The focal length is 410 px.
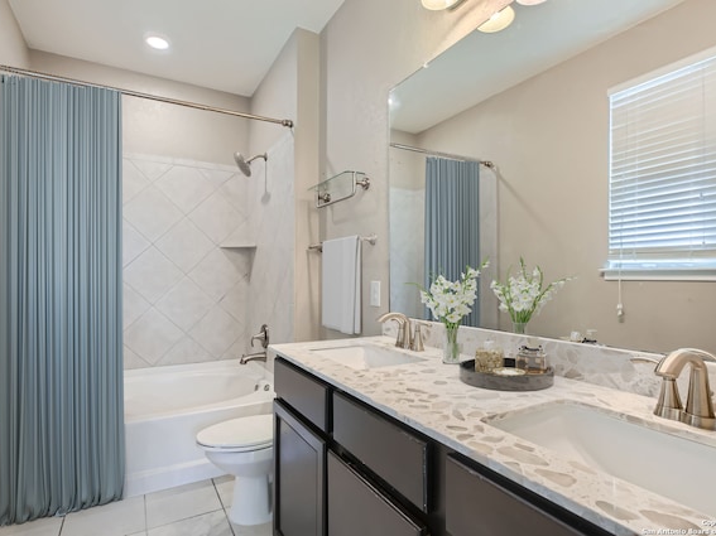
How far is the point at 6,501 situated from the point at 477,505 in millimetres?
2298

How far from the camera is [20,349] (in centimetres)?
189

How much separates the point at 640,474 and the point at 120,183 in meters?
2.39

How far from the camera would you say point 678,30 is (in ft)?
3.12

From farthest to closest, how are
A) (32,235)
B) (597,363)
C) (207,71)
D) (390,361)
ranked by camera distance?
1. (207,71)
2. (32,235)
3. (390,361)
4. (597,363)

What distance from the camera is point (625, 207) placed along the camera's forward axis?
3.45 feet

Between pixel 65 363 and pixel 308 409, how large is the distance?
4.69 feet

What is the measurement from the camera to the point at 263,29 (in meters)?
2.56

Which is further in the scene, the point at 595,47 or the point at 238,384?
the point at 238,384

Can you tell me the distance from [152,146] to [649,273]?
3.33m

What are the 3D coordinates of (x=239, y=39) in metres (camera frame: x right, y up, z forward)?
(-0.78, 1.50, 2.67)

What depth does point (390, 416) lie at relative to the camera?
0.93 m

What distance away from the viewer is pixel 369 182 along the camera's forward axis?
2.08 metres

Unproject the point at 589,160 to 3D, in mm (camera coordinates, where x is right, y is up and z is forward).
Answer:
(646, 300, 1144)

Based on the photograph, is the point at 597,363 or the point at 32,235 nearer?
the point at 597,363

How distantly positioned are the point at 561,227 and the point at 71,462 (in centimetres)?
241

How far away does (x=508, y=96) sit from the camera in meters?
1.40

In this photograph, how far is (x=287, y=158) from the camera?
2.67 metres

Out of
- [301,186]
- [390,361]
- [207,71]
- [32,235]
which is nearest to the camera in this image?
[390,361]

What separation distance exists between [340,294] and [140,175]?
6.61ft

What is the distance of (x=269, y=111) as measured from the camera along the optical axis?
10.0 feet

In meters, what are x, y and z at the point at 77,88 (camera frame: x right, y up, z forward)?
(-1.42, 0.91, 2.06)

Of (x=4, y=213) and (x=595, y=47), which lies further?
(x=4, y=213)
